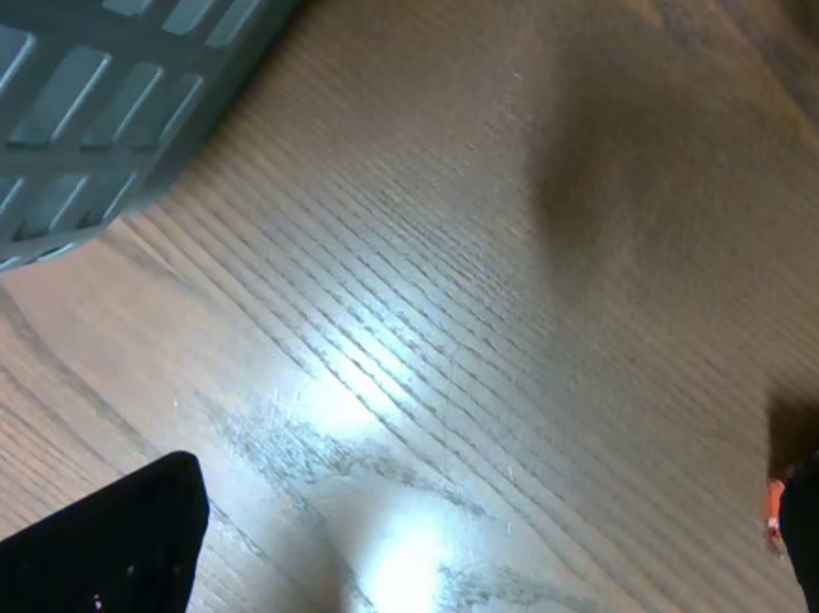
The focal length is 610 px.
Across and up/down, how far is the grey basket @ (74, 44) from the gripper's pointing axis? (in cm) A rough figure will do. You'd move 9 centimeters left and 6 centimeters up.
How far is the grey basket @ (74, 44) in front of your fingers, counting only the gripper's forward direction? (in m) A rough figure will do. 0.06 meters ahead.
